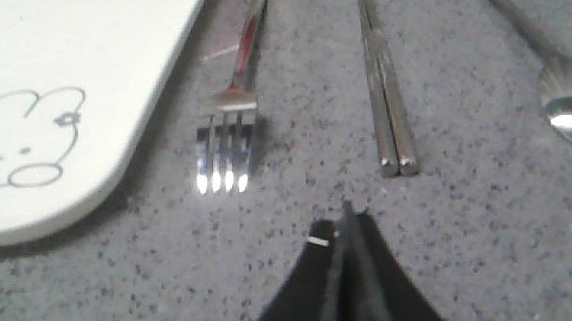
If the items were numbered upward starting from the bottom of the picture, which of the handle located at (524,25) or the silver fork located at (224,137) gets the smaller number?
the silver fork
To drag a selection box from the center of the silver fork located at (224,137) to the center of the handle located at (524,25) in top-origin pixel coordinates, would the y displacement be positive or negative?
negative
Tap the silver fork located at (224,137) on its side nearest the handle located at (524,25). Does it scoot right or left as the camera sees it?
left
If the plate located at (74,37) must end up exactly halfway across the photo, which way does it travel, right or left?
right
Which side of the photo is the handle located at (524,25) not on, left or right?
left
